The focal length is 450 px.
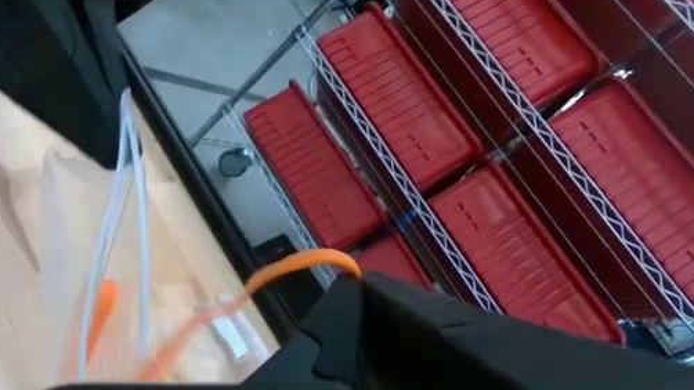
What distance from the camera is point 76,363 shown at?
26.7 cm

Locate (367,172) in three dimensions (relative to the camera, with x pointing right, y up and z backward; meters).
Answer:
(0.058, 0.067, -1.364)

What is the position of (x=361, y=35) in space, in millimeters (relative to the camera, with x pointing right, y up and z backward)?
(39, 458, -1311)

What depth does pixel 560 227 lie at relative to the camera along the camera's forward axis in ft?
3.835

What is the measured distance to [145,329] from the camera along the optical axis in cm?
31.1

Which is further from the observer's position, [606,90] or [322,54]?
[322,54]

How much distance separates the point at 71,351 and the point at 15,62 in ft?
0.679

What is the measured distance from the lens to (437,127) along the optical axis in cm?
123.7

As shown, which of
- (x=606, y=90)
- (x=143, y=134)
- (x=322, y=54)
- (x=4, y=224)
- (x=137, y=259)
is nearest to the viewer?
(x=4, y=224)

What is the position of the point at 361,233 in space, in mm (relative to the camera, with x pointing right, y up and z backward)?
(41, -113, -1330)

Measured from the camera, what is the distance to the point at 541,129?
1.061m

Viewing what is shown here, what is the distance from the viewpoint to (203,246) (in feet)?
1.399

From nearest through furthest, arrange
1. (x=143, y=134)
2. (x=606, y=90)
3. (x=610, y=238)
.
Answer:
(x=143, y=134) → (x=610, y=238) → (x=606, y=90)

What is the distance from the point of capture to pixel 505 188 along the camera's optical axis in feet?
3.917

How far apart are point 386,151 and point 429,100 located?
0.634 ft

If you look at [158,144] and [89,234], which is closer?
[89,234]

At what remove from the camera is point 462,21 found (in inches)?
44.05

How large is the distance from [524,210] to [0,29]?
1182 mm

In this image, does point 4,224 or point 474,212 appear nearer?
point 4,224

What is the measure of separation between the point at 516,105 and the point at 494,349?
1.112m

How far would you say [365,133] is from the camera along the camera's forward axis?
4.035ft

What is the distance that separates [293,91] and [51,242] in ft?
3.889

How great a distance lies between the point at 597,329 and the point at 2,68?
1248 mm
